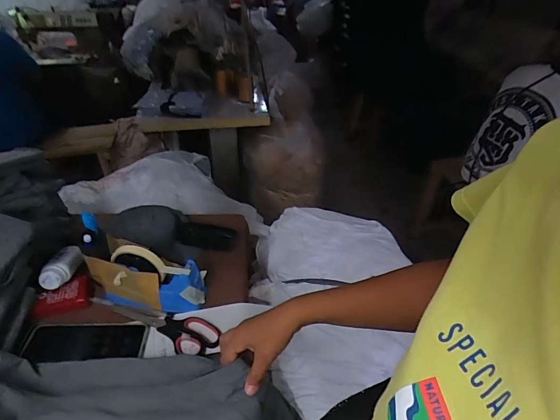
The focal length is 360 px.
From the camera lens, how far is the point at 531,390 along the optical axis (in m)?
0.164

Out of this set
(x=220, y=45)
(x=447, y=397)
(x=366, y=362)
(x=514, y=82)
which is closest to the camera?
(x=447, y=397)

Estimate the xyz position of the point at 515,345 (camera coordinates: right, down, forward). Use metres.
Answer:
(0.118, 0.068, 0.183)

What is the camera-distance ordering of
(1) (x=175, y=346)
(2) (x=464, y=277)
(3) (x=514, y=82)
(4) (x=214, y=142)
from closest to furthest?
(2) (x=464, y=277) < (1) (x=175, y=346) < (3) (x=514, y=82) < (4) (x=214, y=142)

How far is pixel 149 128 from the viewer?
55.82 inches

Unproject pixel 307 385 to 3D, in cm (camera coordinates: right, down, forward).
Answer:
(5.1, 32.3, 67.0)

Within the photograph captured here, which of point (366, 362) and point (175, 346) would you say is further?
point (366, 362)

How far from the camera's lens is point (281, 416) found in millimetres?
610

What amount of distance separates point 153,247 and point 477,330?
591 mm

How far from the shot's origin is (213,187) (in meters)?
1.032

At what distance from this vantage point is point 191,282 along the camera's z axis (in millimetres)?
576

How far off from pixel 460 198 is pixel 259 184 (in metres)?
1.218

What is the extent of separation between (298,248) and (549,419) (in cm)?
72.2

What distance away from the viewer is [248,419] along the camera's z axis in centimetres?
45.2

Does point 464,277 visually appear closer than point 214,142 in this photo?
Yes

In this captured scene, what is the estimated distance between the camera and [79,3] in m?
2.105

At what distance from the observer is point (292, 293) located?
79.6cm

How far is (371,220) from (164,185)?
0.568 meters

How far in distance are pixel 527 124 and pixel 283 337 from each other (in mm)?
1116

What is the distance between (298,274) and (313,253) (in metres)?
0.063

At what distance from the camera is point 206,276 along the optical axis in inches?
24.71

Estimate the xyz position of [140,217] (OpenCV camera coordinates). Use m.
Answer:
(-0.266, 0.014, 0.695)

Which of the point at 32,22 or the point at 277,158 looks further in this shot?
the point at 32,22
